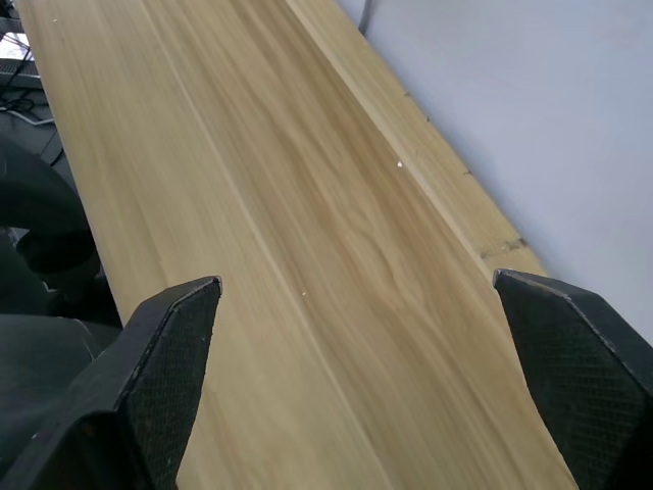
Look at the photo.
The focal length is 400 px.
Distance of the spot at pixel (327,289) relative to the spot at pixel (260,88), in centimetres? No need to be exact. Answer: 19 cm
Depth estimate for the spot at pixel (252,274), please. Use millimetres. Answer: 274 mm
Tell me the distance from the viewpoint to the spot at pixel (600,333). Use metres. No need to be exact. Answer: 0.07 m
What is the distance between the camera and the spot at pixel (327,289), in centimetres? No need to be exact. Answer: 28 cm
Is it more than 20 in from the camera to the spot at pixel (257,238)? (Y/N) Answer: N
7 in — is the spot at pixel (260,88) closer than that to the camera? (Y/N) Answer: N
